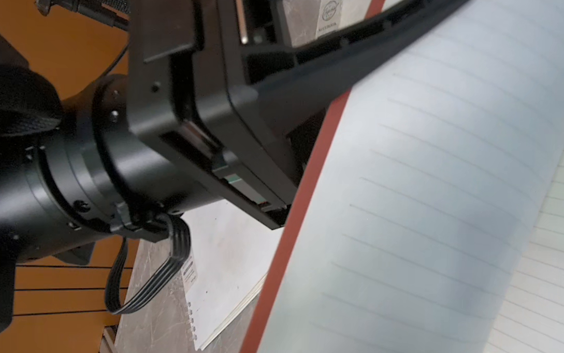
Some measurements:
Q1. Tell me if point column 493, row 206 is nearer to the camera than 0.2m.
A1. Yes

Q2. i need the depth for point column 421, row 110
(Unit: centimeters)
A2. 10.5cm or so.

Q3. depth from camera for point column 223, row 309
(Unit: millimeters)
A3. That's 369mm.

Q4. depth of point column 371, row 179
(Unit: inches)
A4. About 4.2in.

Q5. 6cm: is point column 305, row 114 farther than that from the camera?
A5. Yes

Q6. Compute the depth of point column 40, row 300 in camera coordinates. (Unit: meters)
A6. 0.608m.

